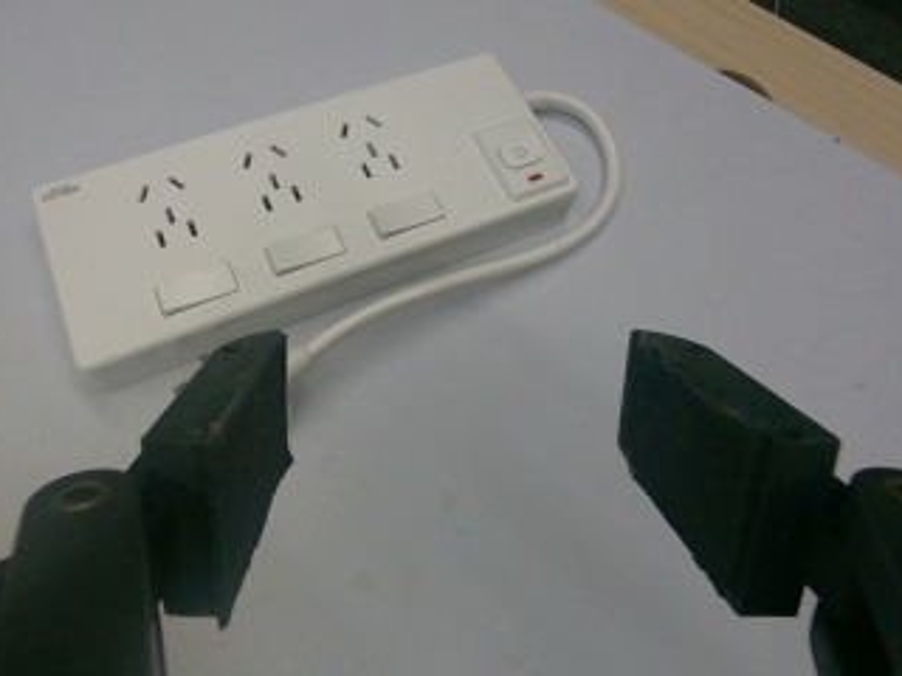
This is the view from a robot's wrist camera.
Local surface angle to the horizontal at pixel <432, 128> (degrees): 1
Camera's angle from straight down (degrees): 23
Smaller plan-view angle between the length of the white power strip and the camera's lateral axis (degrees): 25
